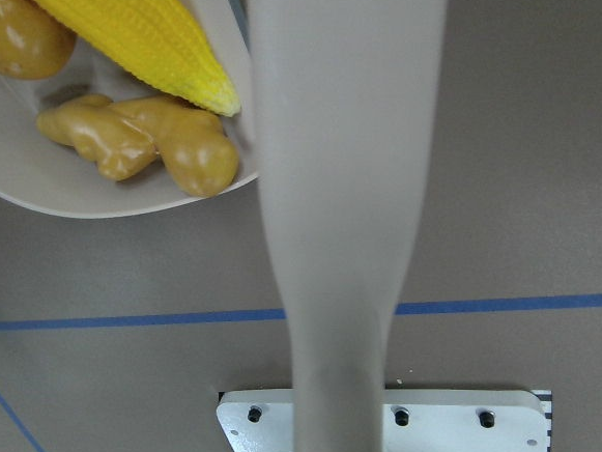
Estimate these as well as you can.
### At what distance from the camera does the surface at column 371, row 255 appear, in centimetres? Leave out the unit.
14.6

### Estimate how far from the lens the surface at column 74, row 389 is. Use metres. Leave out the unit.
0.459

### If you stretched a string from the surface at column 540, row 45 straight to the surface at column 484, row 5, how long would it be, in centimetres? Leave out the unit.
3.3

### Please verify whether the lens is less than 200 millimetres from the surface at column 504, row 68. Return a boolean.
false

